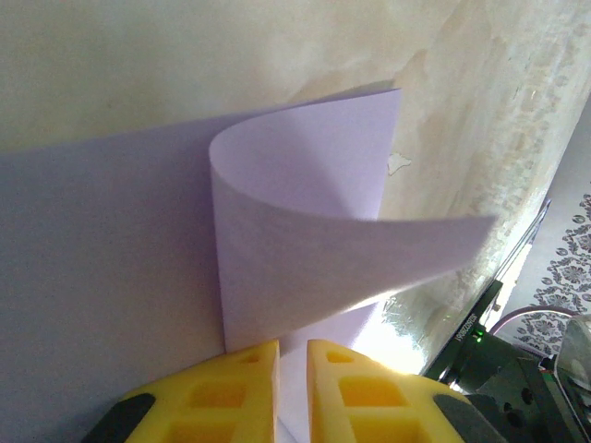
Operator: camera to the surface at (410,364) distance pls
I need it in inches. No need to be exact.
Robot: 10 in
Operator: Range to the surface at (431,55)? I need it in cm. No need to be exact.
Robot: 10 cm
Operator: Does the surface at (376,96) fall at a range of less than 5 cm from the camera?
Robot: No
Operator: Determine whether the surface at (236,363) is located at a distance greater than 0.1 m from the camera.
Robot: No
